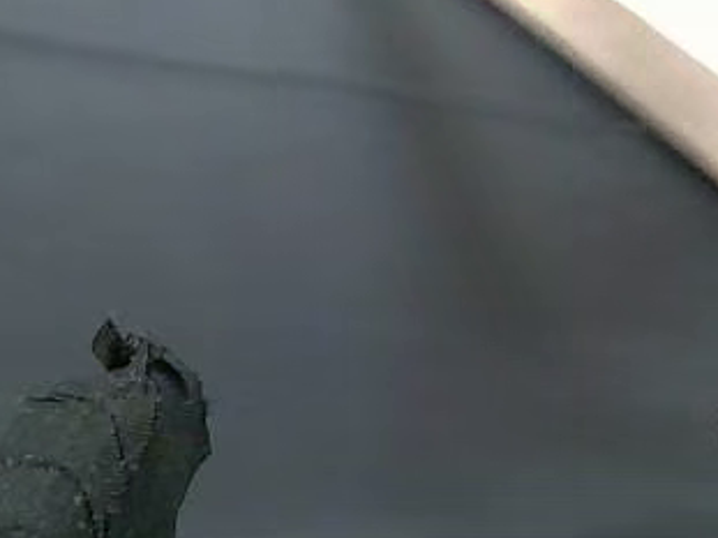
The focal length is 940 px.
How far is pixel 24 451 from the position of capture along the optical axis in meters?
0.077

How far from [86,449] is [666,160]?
30.8 centimetres

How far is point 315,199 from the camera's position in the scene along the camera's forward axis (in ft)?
0.891

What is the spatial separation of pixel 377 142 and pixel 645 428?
128 mm

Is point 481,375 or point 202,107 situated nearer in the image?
point 481,375

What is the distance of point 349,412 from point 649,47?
0.236m

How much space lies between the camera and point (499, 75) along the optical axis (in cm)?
36.6

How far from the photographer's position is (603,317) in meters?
0.261

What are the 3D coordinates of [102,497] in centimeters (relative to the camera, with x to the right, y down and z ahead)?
(-2.0, 1.8, 7.6)

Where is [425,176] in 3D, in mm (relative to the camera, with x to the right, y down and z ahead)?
(21, -29, 297)

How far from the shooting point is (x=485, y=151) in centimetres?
31.8

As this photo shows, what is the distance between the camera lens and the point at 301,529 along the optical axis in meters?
0.183

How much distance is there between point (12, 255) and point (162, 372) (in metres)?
0.141

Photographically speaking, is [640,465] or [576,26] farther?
[576,26]

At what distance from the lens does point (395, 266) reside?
25.6cm

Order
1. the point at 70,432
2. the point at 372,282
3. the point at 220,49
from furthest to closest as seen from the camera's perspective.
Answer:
the point at 220,49 > the point at 372,282 > the point at 70,432

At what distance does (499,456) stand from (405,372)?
30mm

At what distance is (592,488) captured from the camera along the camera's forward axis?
0.688ft

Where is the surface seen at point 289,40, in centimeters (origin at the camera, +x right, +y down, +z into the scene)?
(-2.5, -8.2, 34.3)

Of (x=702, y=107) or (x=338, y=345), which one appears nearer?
(x=338, y=345)

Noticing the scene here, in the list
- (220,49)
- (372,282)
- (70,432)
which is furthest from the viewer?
(220,49)

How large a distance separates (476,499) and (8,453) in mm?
137

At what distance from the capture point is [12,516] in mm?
71
